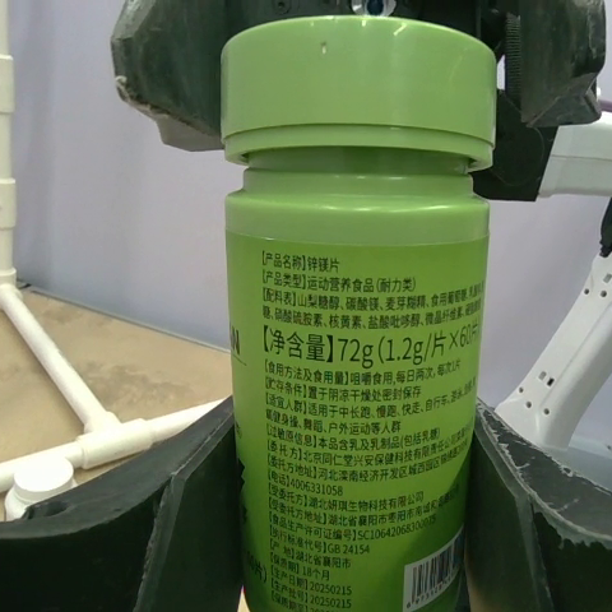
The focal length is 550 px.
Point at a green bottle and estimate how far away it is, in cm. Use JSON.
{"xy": [357, 94], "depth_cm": 7.7}
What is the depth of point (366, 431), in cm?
9.0
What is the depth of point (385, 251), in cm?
8.2
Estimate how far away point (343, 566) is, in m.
0.096
